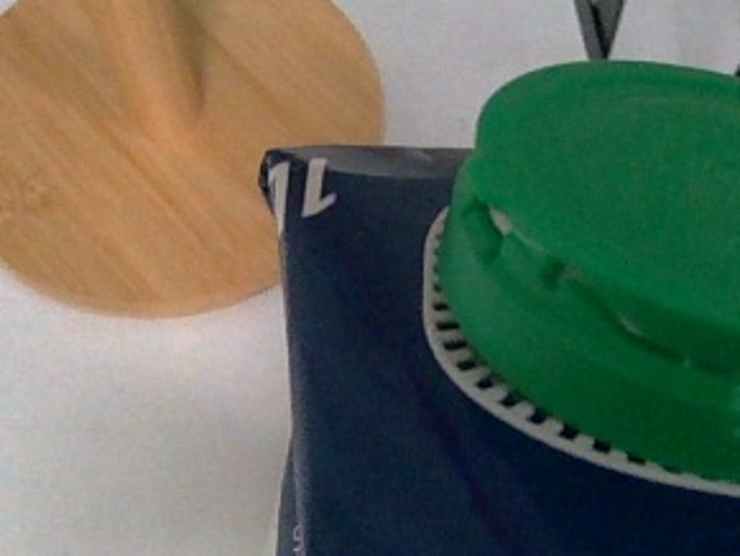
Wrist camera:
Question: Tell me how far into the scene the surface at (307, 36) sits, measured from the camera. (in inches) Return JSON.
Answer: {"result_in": 12.1}

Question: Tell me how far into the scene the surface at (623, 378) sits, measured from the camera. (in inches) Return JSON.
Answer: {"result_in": 2.8}

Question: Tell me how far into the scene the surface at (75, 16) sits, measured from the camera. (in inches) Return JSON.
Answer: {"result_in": 12.3}

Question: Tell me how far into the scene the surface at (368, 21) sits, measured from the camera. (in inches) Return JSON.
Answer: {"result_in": 12.9}

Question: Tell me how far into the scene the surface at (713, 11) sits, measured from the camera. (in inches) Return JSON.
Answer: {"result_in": 13.0}

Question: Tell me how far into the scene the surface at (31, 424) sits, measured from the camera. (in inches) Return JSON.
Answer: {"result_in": 10.5}

